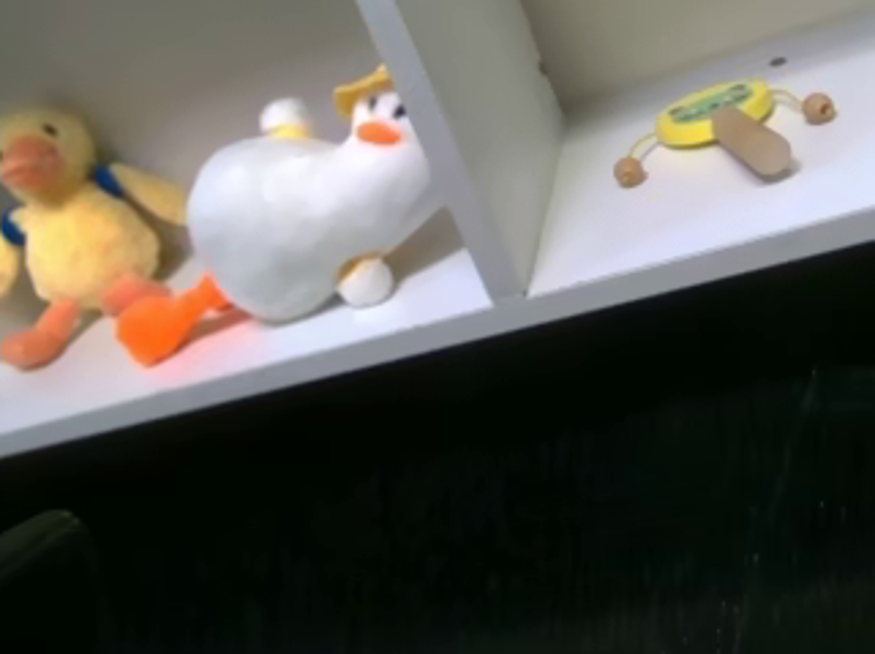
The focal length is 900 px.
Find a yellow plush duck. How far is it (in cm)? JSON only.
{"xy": [74, 232], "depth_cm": 45.3}
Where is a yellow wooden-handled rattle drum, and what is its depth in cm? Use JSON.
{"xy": [718, 115], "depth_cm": 37.1}
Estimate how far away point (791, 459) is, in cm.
32.9
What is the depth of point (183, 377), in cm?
37.0
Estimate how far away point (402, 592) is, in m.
0.35
